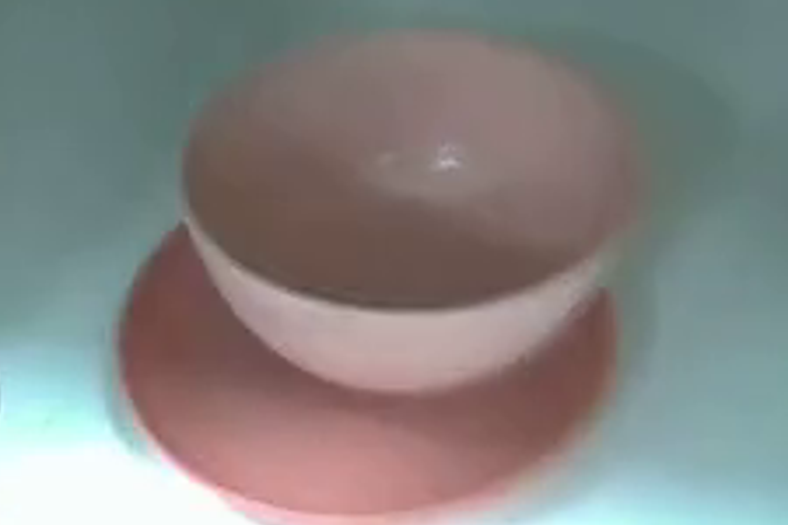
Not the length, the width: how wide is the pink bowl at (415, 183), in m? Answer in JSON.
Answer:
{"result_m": 0.131}
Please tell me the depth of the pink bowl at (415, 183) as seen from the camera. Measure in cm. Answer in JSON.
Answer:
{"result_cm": 40.0}
